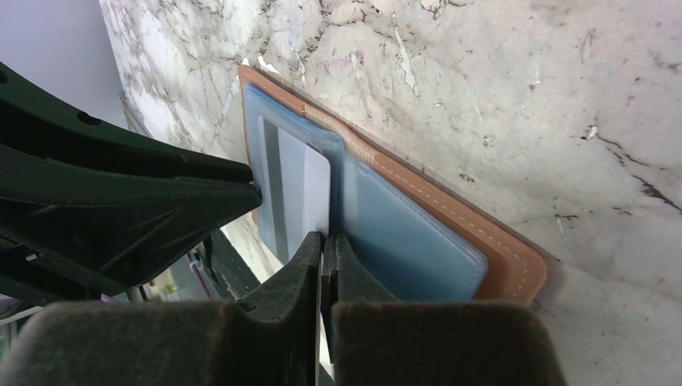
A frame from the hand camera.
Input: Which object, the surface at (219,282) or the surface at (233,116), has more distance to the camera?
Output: surface at (219,282)
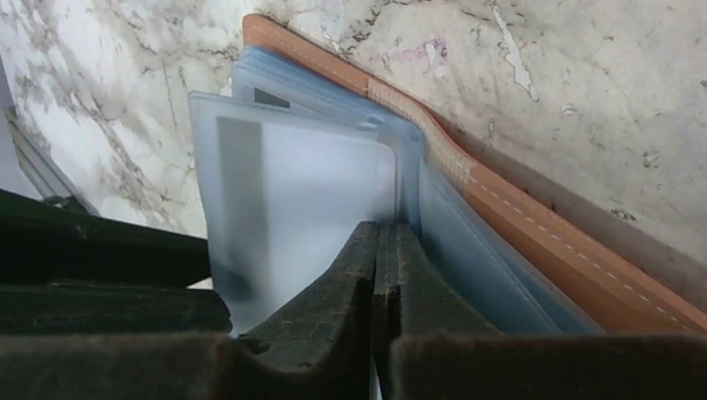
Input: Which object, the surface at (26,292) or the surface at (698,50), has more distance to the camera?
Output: surface at (26,292)
